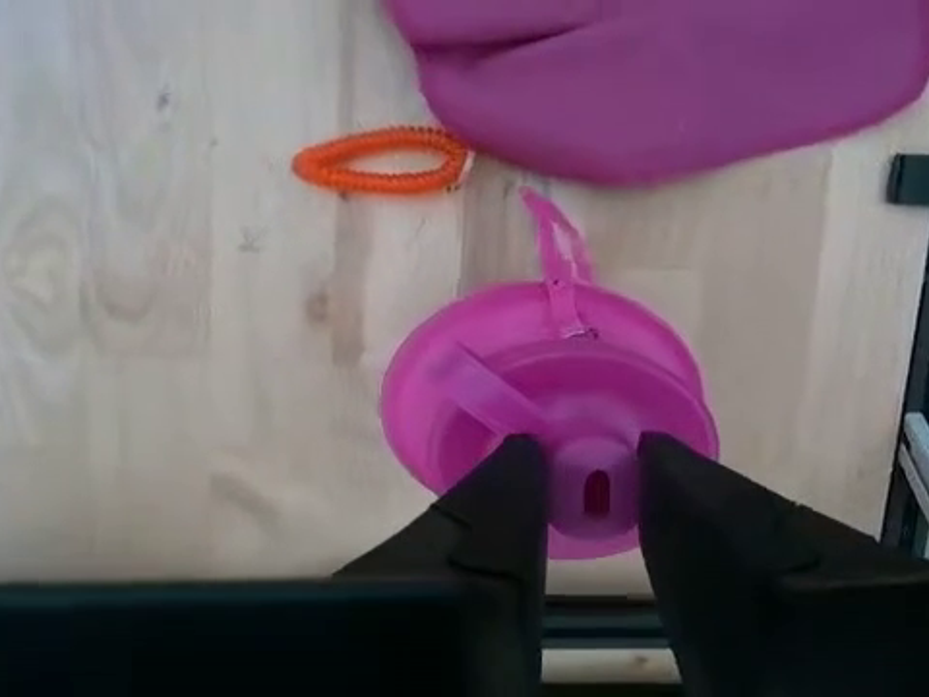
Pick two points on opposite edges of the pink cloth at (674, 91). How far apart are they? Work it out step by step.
Real size ≈ 16.4 cm
Opposite edges: (424, 91), (920, 91)
Size in the image = 920 - 424 = 496 px
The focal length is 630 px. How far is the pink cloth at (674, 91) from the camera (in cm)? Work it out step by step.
Distance from the camera = focal length * real size / size in the image = 630 * 16.4 / 496 = 20.8 cm
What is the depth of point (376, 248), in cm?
21.6
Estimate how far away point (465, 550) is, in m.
0.062
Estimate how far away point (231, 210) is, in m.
0.209
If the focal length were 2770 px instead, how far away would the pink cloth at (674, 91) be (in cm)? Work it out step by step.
Distance from the camera = focal length * real size / size in the image = 2770 * 16.4 / 496 = 91.6 cm
